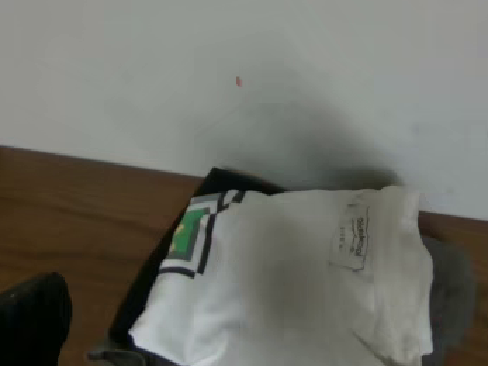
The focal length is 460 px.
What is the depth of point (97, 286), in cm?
48.1
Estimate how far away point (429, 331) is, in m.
0.34
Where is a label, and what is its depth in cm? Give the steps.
Location: (350, 235)
Edge pixels: (345, 266), (358, 203)
Size in pixels = sqrt((358 - 345)**2 + (266 - 203)**2) = 64 px
Physical size ~ 5.5 cm
Depth = focal length * physical size / size in pixels = 460 * 5.5 / 64 = 39.5 cm
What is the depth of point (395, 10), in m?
0.35
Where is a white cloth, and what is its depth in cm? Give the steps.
Location: (289, 306)
Edge pixels: (153, 285), (429, 285)
Size in pixels = 429 - 153 = 276 px
Physical size ~ 21.4 cm
Depth = focal length * physical size / size in pixels = 460 * 21.4 / 276 = 35.7 cm
